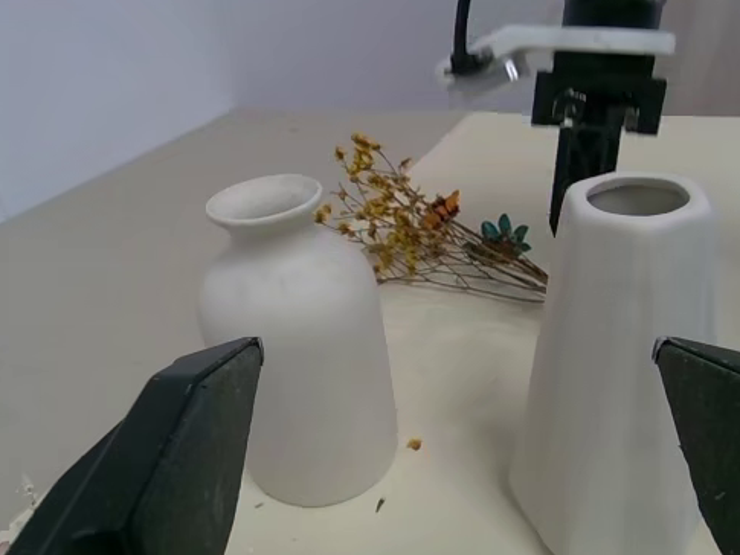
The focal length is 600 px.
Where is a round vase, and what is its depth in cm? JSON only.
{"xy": [289, 284], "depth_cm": 22.1}
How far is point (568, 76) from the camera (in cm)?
28.4
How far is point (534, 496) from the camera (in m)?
0.23
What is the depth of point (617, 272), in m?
0.17
